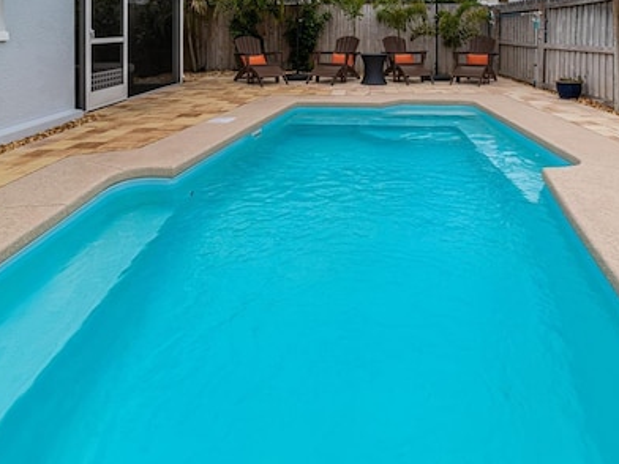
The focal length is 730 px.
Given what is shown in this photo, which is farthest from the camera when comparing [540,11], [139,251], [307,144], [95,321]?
[540,11]

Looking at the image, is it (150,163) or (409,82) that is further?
(409,82)

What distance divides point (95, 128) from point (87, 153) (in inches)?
72.5

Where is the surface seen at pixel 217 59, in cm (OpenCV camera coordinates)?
(-224, -423, 1803)

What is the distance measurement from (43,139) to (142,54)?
5.19 m

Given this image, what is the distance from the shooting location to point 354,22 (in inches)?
671

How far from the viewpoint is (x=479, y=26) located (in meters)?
16.8

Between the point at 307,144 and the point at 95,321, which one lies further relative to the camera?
the point at 307,144

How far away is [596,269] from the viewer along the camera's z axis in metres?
3.75

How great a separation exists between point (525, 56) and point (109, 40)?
8369mm

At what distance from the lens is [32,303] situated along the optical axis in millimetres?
3866

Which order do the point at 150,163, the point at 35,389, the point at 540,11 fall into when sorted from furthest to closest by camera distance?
the point at 540,11, the point at 150,163, the point at 35,389

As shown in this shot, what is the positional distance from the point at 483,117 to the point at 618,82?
1.87m

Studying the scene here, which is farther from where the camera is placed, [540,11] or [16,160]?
[540,11]

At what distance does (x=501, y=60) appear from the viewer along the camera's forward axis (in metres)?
16.8

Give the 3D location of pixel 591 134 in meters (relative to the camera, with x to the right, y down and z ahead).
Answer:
(3.05, -1.05, 7.72)

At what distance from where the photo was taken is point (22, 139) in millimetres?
7813

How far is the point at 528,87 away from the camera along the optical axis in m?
14.0

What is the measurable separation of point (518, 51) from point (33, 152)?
11.1 metres

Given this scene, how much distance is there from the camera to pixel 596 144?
7.06m

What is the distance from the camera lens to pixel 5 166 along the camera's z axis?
6.35m

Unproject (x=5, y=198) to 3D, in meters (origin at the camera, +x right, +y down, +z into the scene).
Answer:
(-2.06, -0.23, 5.14)

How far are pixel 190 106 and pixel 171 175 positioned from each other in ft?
16.1
